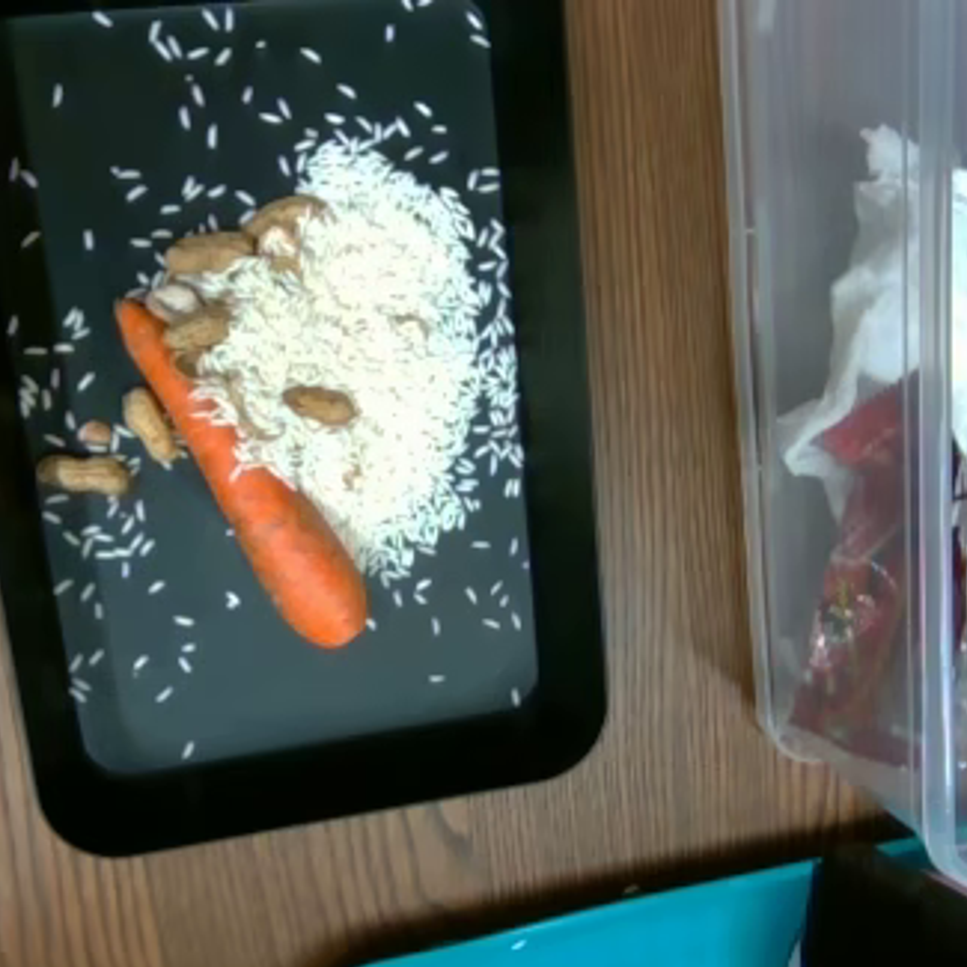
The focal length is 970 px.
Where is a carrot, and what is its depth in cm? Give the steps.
Pixel: (304, 569)
Edges: (139, 303), (351, 642)
Size in the image = sqrt((351 - 139)^2 + (642 - 303)^2) = 400 px
True size: about 12.7 cm
Depth = focal length * true size / size in the image = 970 * 12.7 / 400 = 30.8 cm
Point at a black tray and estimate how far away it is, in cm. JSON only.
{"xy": [299, 733], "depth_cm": 34.6}
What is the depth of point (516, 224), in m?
0.325
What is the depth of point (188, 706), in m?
0.337
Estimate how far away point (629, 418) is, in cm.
34.6
